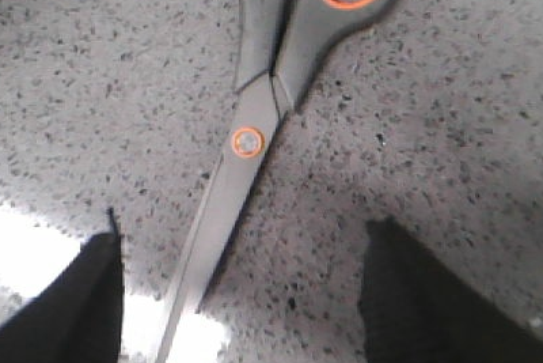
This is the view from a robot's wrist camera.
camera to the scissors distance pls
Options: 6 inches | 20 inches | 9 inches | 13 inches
9 inches

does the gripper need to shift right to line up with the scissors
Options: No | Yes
Yes

